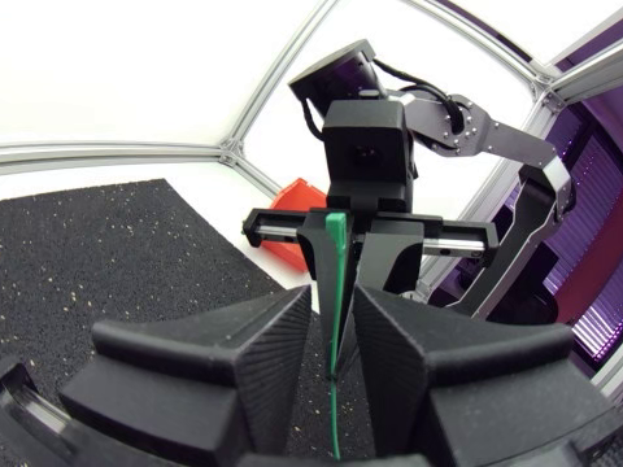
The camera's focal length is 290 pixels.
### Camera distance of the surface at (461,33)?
about 63.0 centimetres

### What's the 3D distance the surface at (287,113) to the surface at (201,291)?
about 64.5 centimetres

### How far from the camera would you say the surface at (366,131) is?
about 14.2 centimetres

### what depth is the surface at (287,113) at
about 84.8 centimetres

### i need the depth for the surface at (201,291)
about 39.0 centimetres

